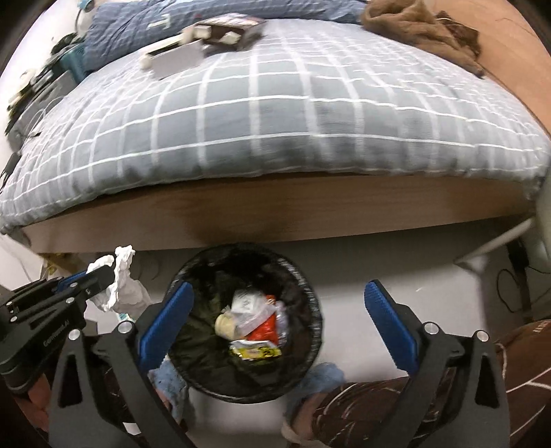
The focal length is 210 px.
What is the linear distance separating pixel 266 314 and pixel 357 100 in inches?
17.66

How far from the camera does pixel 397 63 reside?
23.6 cm

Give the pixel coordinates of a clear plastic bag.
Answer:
[249, 306]

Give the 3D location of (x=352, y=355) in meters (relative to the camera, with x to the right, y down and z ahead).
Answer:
(0.212, 0.364, 0.481)

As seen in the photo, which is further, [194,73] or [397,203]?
[397,203]

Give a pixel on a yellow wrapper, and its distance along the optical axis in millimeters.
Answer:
(255, 349), 451 millimeters

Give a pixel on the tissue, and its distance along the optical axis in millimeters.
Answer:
(120,282), 147 millimeters

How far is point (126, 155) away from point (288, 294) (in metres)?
0.366

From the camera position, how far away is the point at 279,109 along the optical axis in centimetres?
16.7

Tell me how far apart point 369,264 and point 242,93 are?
595 mm

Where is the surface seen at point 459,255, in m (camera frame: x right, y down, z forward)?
(0.701, 0.120, 0.580)

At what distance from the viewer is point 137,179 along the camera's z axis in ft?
0.613

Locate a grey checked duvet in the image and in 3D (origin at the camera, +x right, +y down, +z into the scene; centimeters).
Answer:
(275, 113), at (0.0, -9.5, 16.7)

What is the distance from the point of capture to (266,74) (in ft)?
0.567

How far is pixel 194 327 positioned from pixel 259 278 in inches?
7.16

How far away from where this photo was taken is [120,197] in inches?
9.32

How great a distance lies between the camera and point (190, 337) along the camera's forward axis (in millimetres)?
364

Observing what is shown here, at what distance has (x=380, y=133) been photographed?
17.3 cm

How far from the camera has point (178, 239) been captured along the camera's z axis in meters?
0.352

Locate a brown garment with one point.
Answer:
[420, 30]

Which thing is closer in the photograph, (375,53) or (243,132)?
(243,132)

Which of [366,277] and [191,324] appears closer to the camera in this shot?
[191,324]
